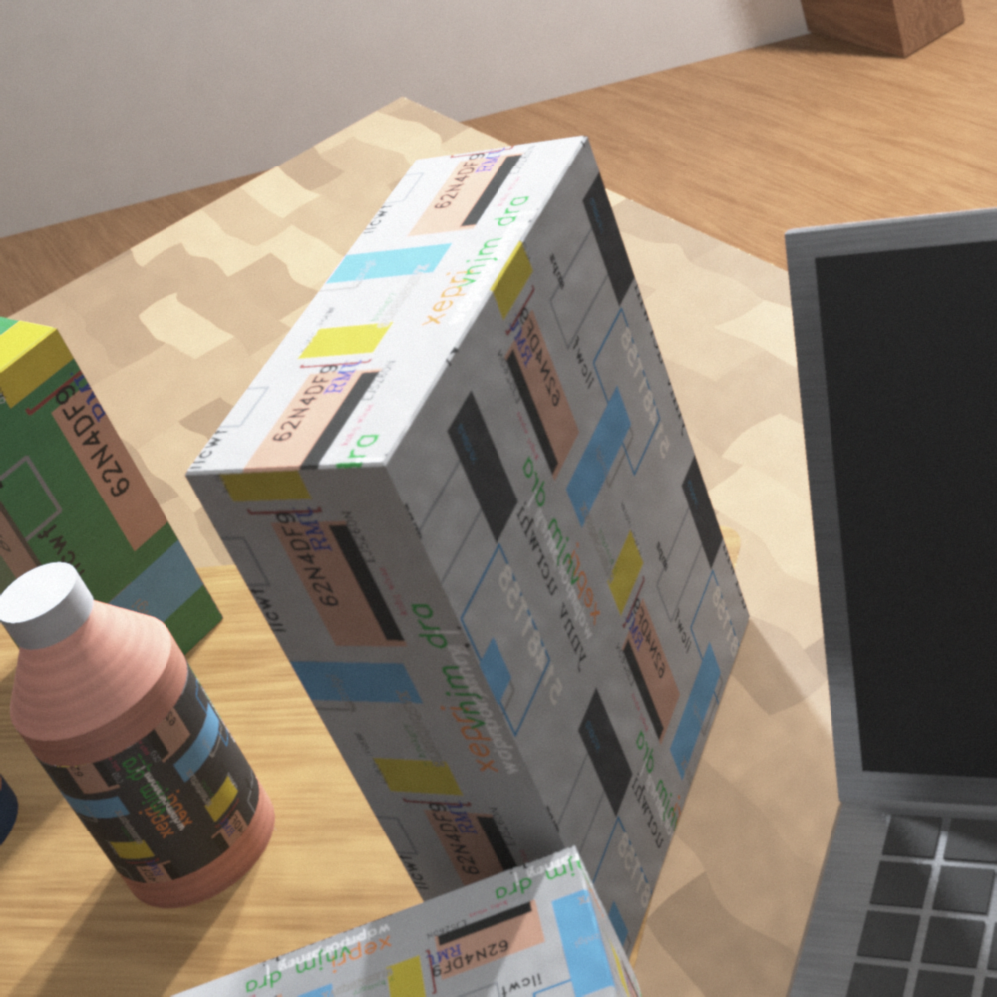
Prompt: Depth to the box seen at (489, 529), please. Answer in millimeters. Roughly is fine.
Response: 471

Prompt: I'd like the distance from the camera to the spot at (512, 202). Answer in millimeters. Roughly is fine.
Response: 515

Prompt: What depth does the camera see the bottle seen at (133, 742) at (millimeters)? Roughly is fine.
Response: 589

Prompt: What's the distance to the spot at (188, 753) from the camera position (millimeters)? Roughly is fine.
Response: 606

Prompt: Is the spot at (608, 701) at less than 1200 mm from the camera?
Response: Yes

Prompt: At what distance from the camera does the spot at (556, 359) appear (millimeters)? Roughly is fine.
Response: 512

Prompt: Estimate the distance from the camera to the spot at (182, 743). Answer in millimeters. Roughly is fine.
Response: 603

Prompt: Can you estimate how far the box seen at (489, 529) is from the bottle seen at (133, 742) (millimeters)? Roughly is fine.
Response: 187

